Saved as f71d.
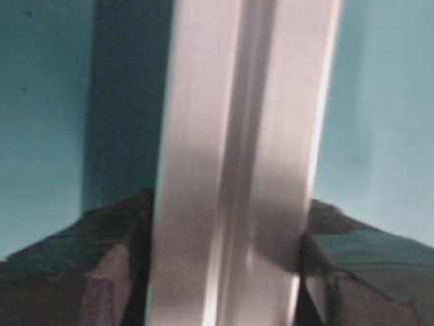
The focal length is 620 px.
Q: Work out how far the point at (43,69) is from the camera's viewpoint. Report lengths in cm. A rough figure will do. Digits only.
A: 17
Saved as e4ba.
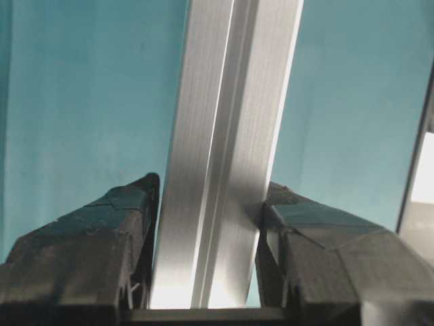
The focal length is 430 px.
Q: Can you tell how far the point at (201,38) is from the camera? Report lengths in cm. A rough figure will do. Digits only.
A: 11
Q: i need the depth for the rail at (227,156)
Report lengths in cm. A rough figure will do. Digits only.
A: 12
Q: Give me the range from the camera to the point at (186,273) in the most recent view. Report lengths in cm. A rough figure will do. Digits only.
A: 13
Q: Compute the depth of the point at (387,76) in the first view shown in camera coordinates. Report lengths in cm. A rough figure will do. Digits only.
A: 18
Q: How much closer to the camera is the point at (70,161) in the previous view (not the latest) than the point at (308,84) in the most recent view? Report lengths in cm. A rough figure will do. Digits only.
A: 33
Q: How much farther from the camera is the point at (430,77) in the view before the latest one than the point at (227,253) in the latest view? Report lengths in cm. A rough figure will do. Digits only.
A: 5
